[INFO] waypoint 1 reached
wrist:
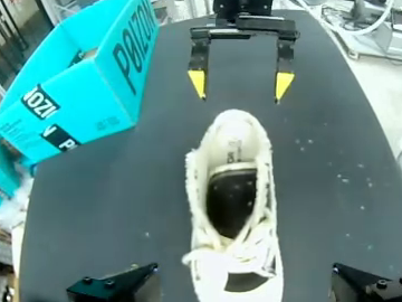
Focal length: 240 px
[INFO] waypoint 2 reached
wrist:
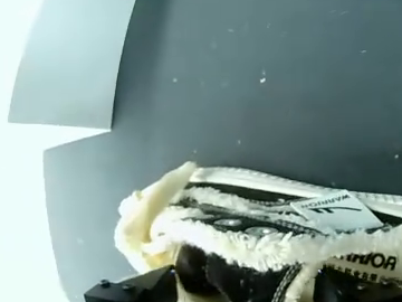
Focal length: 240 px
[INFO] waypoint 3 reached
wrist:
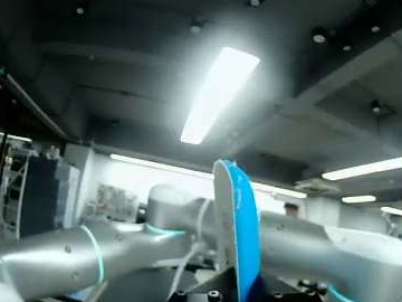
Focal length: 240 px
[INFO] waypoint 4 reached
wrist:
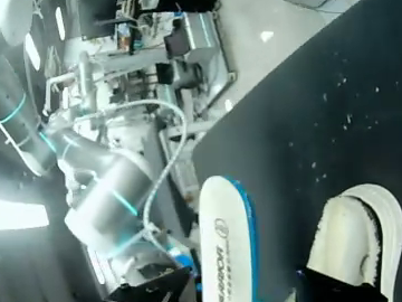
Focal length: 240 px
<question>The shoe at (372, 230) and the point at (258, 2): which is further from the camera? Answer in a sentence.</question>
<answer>Depth comparison of the shoe at (372, 230) and the point at (258, 2): the farther is the point at (258, 2).</answer>
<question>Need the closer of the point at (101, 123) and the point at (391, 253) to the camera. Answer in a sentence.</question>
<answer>Looking at the point at (101, 123) and the point at (391, 253), what sits nearer the lens is the point at (391, 253).</answer>
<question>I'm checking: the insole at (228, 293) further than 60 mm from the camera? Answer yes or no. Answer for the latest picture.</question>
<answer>yes</answer>
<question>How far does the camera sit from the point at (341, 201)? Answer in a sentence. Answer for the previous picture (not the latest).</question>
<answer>The range from the camera to the point at (341, 201) is 4804 mm.</answer>
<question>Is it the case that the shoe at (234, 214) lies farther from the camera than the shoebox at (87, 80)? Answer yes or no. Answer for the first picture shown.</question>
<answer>no</answer>
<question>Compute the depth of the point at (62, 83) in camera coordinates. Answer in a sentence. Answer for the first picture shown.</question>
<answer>The z-distance from the camera to the point at (62, 83) is 298 mm.</answer>
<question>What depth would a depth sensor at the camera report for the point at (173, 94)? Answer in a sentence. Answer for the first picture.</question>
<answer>The distance from the camera to the point at (173, 94) is 427 mm.</answer>
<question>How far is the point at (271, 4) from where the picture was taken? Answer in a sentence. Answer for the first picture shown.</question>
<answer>Seen from the camera, the point at (271, 4) lies at a depth of 238 mm.</answer>
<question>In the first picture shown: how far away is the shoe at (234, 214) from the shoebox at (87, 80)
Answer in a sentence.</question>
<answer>The actual distance between the shoebox at (87, 80) and the shoe at (234, 214) is close to 274 mm.</answer>
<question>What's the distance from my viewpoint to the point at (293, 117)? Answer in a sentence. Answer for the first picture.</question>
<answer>The z-distance from the camera to the point at (293, 117) is 347 mm.</answer>
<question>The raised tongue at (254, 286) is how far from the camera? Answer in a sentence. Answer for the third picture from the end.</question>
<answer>From where the picture was taken, the raised tongue at (254, 286) is about 89 mm away.</answer>
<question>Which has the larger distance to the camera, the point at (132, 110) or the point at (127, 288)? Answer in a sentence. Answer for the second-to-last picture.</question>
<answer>Of the pair the point at (132, 110) and the point at (127, 288), the one farther out is the point at (132, 110).</answer>
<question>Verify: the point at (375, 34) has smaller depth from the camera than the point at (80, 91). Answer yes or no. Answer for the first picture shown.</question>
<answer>no</answer>
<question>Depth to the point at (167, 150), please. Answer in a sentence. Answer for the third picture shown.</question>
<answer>The depth of the point at (167, 150) is 5249 mm.</answer>
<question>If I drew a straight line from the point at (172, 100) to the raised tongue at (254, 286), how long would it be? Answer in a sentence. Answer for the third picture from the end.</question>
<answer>In the real scene, the point at (172, 100) and the raised tongue at (254, 286) are separated by 184 mm, point to point.</answer>
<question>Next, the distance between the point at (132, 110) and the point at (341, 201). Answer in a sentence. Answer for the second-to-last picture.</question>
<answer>The Euclidean distance from the point at (132, 110) to the point at (341, 201) measures 5065 mm.</answer>
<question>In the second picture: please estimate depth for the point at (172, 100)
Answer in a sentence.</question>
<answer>Measured from the camera, the point at (172, 100) is 228 mm away.</answer>
